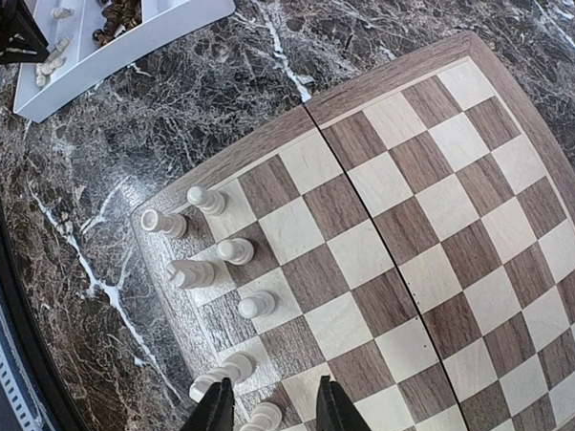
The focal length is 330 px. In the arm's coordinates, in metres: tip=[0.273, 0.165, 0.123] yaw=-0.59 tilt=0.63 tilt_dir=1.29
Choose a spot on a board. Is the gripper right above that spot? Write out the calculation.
Board: at (413, 224)
Going straight down, the gripper lands at: (308, 343)
Offset right in the image: about 0.061 m
Offset up in the image: about 0.066 m
Image right, in the arm's axes = (cos(yaw), sin(yaw)) = (cos(-0.59), sin(-0.59)) = (0.831, -0.556)
Image up, in the arm's axes = (-sin(yaw), cos(yaw)) = (0.556, 0.831)
Move = offset right * image right + offset up * image up = 0.061 * (0.831, -0.556) + 0.066 * (0.556, 0.831) = (0.087, 0.021) m
Target = tip + move = (0.273, 0.165) + (0.087, 0.021) = (0.360, 0.186) m
Distance to move = sqrt(0.087^2 + 0.021^2) = 0.089 m
Lined up (within 0.02 m)? 0.089 >= 0.02, so no
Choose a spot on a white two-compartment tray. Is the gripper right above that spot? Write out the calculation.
White two-compartment tray: at (169, 19)
Going straight down, the gripper lands at: (308, 343)
Offset right in the image: about -0.111 m
Offset up in the image: about 0.253 m
Image right, in the arm's axes = (cos(yaw), sin(yaw)) = (cos(-0.59), sin(-0.59)) = (0.831, -0.556)
Image up, in the arm's axes = (-sin(yaw), cos(yaw)) = (0.556, 0.831)
Move = offset right * image right + offset up * image up = -0.111 * (0.831, -0.556) + 0.253 * (0.556, 0.831) = (0.048, 0.272) m
Target = tip + move = (0.273, 0.165) + (0.048, 0.272) = (0.321, 0.437) m
Distance to move = sqrt(0.048^2 + 0.272^2) = 0.276 m
Lined up (within 0.02 m)? 0.276 >= 0.02, so no
